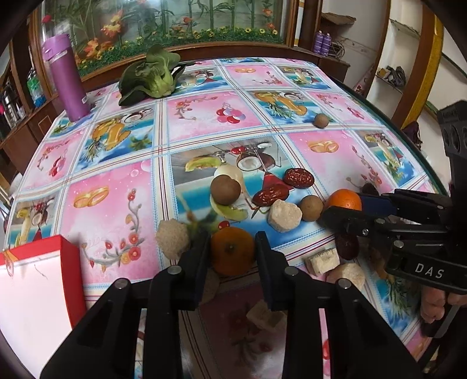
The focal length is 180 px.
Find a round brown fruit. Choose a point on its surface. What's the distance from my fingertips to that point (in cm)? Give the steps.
Where the fingertips would meet: at (231, 238), depth ≈ 13.1 cm
Round brown fruit: at (226, 190), depth ≈ 14.2 cm
Forward = object depth - fingertip depth = 14.2 - 13.1 = 1.1 cm
Right of the fingertips ≈ -0.4 cm
Down from the fingertips ≈ -3.6 cm
Straight-line distance = sqrt(forward^2 + right^2 + down^2) = sqrt(1.1^2 + (-0.4)^2 + (-3.6)^2) = 3.8 cm
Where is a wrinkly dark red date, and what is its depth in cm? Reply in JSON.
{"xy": [299, 178], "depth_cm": 15.9}
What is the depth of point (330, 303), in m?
0.060
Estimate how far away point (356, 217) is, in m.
0.105
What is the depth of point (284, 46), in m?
0.969
